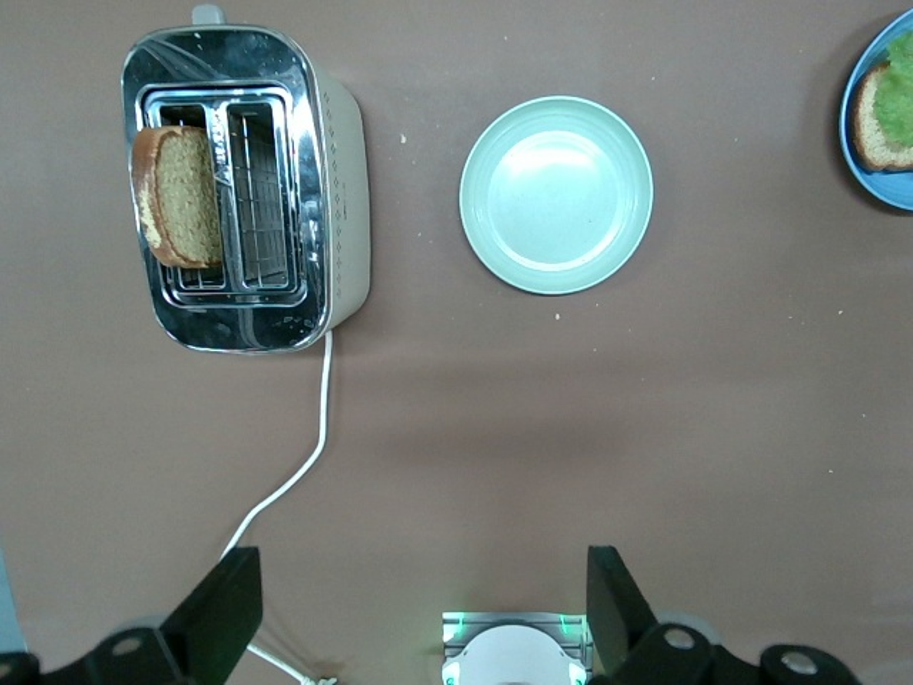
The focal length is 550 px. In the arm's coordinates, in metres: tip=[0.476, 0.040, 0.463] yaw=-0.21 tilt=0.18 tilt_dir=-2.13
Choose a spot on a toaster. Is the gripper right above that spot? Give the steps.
Toaster: at (280, 120)
Where the gripper would land: (477, 296)
Gap right in the image ≈ -0.139 m
Gap up in the image ≈ 0.166 m
Image right, in the arm's axes = (cos(yaw), sin(yaw)) = (cos(-0.21), sin(-0.21)) = (0.978, -0.208)
Image up, in the arm's axes = (-sin(yaw), cos(yaw)) = (0.208, 0.978)
Move = gap right × image right + gap up × image up = -0.139 × (0.978, -0.208) + 0.166 × (0.208, 0.978) = (-0.101, 0.191) m
Target = tip + move = (0.476, 0.040) + (-0.101, 0.191) = (0.375, 0.231) m
Length of the move = √((-0.101)² + 0.191²) = 0.216 m
Lined up (within 0.02 m)? 0.216 ≥ 0.02, so no
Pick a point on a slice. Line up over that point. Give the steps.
Slice: at (173, 160)
Where the gripper would land: (477, 296)
Gap right in the image ≈ -0.212 m
Gap up in the image ≈ 0.138 m
Image right, in the arm's axes = (cos(yaw), sin(yaw)) = (cos(-0.21), sin(-0.21)) = (0.978, -0.208)
Image up, in the arm's axes = (-sin(yaw), cos(yaw)) = (0.208, 0.978)
Move = gap right × image right + gap up × image up = -0.212 × (0.978, -0.208) + 0.138 × (0.208, 0.978) = (-0.179, 0.179) m
Target = tip + move = (0.476, 0.040) + (-0.179, 0.179) = (0.297, 0.219) m
Length of the move = √((-0.179)² + 0.179²) = 0.253 m
Lined up already (within 0.02 m)? 0.253 ≥ 0.02, so no
